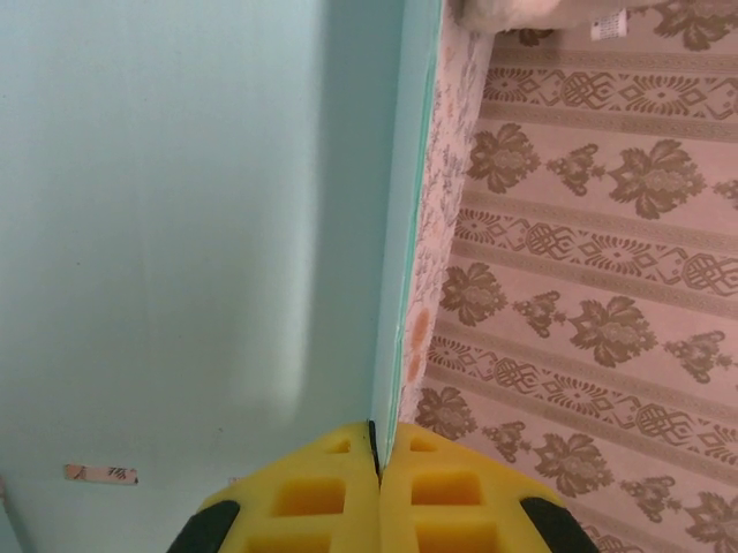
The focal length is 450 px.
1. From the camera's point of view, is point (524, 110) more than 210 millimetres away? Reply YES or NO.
YES
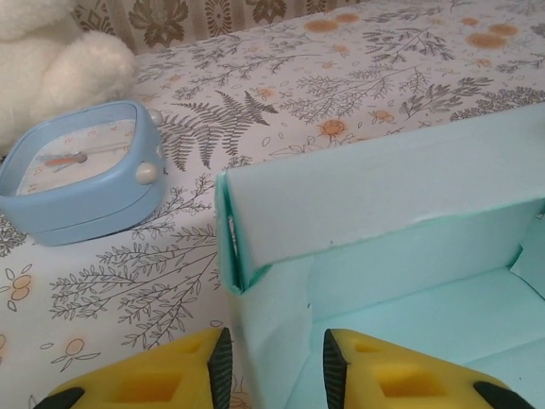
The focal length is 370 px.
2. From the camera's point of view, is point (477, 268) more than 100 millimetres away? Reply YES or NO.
YES
